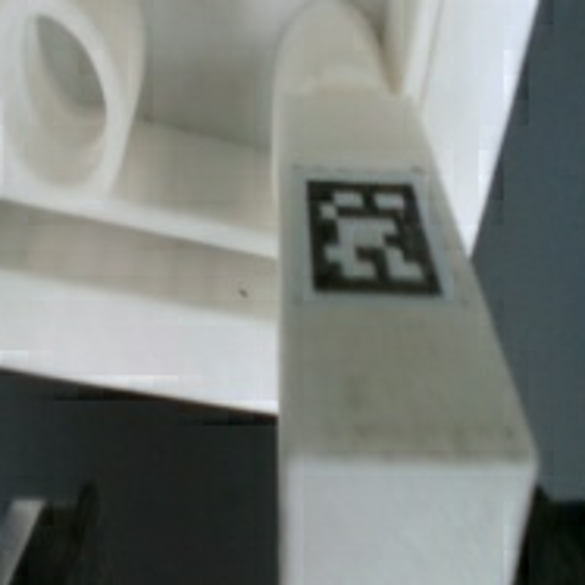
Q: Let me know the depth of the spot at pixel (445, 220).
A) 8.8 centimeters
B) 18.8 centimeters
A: A
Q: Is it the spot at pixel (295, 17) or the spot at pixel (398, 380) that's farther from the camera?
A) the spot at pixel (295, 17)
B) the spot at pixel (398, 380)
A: A
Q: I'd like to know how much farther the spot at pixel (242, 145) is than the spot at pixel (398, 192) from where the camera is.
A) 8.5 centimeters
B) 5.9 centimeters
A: B
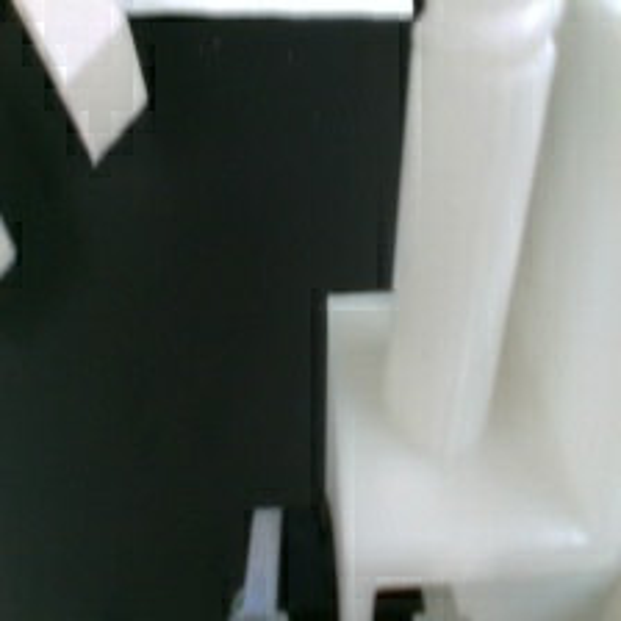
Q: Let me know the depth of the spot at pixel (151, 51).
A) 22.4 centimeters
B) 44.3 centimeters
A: A
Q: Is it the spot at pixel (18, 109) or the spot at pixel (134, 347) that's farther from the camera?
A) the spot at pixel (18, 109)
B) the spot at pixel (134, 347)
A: A
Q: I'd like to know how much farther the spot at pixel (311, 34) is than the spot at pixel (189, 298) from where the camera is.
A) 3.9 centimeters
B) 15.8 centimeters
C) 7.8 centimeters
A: A
